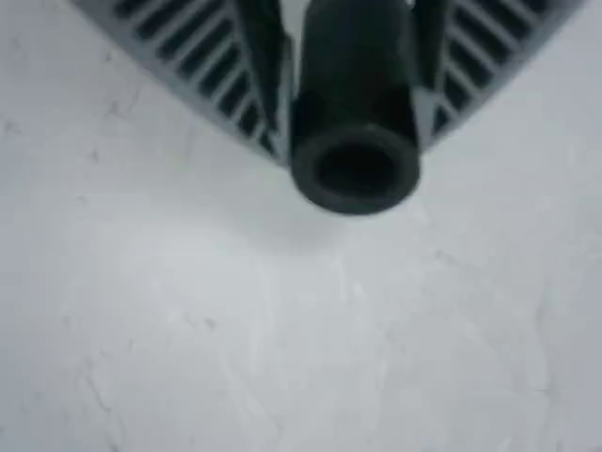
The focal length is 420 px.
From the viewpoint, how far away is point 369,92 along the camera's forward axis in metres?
0.079

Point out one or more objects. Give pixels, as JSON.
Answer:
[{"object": "white board", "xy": [282, 329]}]

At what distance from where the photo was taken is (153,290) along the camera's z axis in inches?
6.19

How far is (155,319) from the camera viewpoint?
0.156 meters

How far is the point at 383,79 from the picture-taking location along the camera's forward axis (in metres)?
0.079

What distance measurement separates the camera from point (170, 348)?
15.5 cm
